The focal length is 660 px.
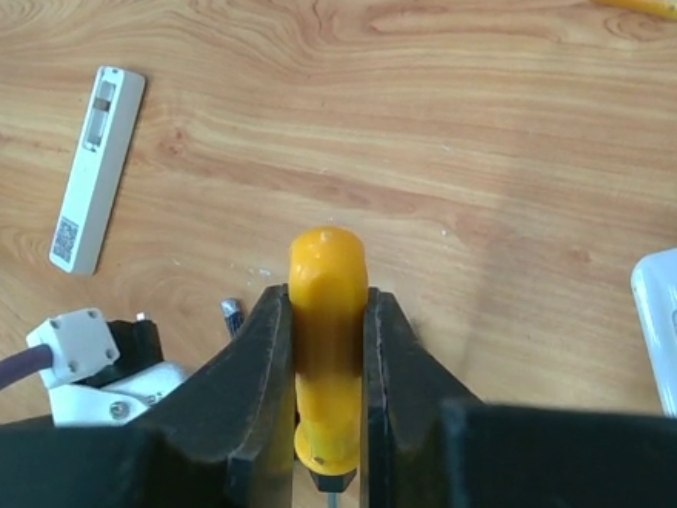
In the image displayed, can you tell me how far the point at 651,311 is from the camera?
23.7cm

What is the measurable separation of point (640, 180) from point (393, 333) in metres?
0.19

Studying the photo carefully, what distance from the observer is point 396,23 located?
0.34 meters

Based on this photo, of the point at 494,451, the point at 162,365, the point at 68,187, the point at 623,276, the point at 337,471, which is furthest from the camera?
the point at 68,187

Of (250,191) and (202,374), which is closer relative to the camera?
(202,374)

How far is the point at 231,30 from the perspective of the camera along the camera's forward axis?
41.6 cm

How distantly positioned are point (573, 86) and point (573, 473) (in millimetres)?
274

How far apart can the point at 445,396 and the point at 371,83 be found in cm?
27.9

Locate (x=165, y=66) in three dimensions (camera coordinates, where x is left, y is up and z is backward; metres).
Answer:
(0.122, 0.131, -0.455)

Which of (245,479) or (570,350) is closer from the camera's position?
(245,479)

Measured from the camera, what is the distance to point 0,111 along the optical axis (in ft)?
1.98

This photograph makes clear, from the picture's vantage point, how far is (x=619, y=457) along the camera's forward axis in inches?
1.34

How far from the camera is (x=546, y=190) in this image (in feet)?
0.93

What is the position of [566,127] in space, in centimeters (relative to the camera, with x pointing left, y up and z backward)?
(-9.7, 5.4, -28.0)

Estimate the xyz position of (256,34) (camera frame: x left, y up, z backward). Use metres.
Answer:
(0.051, 0.136, -0.402)

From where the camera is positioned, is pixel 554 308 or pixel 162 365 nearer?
pixel 162 365

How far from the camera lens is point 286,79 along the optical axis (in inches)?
15.06

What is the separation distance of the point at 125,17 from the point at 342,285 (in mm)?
443

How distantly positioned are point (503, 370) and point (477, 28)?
15.8 cm

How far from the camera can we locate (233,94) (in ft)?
1.34

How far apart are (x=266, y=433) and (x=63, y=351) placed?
0.433 feet

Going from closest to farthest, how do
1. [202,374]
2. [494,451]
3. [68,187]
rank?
[494,451]
[202,374]
[68,187]

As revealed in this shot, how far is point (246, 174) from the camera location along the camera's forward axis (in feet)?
1.30
